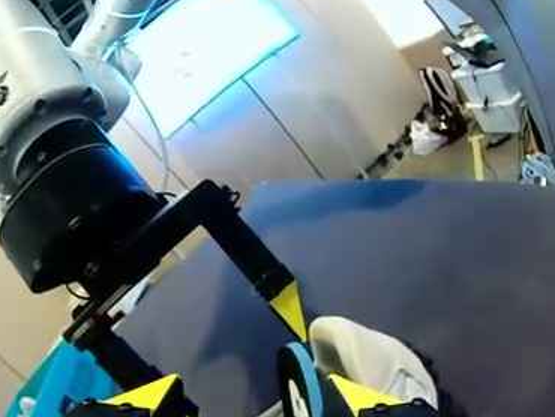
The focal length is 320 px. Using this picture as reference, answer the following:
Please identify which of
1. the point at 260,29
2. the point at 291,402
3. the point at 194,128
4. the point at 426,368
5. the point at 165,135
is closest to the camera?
the point at 291,402

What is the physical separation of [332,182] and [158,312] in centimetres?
51.7

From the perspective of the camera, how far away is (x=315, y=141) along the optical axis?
7.545 ft

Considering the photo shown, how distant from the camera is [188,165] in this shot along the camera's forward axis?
6.732 feet

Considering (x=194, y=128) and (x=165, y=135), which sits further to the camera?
(x=194, y=128)

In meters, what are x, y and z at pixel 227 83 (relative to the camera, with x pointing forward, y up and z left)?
(1.774, 0.754, 0.284)

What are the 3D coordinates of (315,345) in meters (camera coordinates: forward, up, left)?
(0.141, -0.065, -0.019)

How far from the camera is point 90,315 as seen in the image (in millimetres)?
157

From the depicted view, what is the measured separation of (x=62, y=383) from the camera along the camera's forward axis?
1.287ft

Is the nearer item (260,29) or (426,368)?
(426,368)

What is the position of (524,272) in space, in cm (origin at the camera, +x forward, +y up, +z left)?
(20.3, -4.3, -20.8)

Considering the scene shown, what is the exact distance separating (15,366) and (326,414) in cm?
265.1

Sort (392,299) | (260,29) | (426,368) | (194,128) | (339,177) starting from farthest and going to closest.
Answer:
(339,177), (194,128), (260,29), (392,299), (426,368)

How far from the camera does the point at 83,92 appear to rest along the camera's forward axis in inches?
6.17

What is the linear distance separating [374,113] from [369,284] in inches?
94.99

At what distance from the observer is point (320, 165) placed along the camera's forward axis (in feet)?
7.68

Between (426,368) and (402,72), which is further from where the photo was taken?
(402,72)

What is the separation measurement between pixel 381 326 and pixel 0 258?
281.5 cm

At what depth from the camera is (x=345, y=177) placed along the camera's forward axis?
2432 millimetres

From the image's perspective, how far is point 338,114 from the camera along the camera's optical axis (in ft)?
7.66

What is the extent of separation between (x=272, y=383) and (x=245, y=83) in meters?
2.04

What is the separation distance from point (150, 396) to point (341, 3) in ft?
9.51

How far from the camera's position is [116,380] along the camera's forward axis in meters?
0.15
